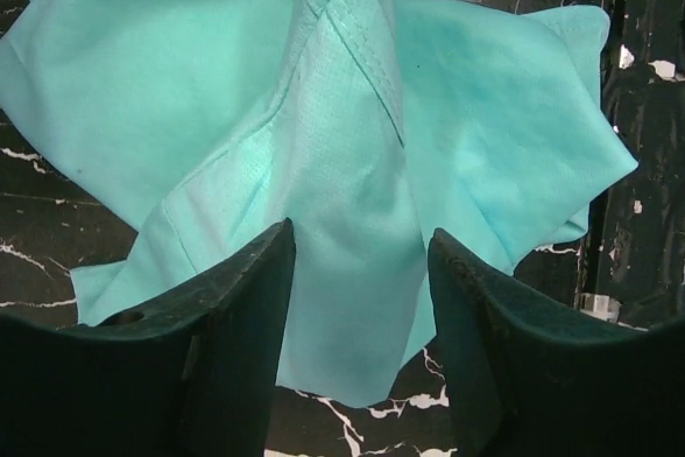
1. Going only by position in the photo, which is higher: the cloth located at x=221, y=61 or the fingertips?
the cloth located at x=221, y=61
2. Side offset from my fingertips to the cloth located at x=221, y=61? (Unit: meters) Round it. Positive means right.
-0.06
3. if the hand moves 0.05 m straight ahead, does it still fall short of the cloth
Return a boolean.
true
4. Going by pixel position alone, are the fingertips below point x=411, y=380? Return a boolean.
false
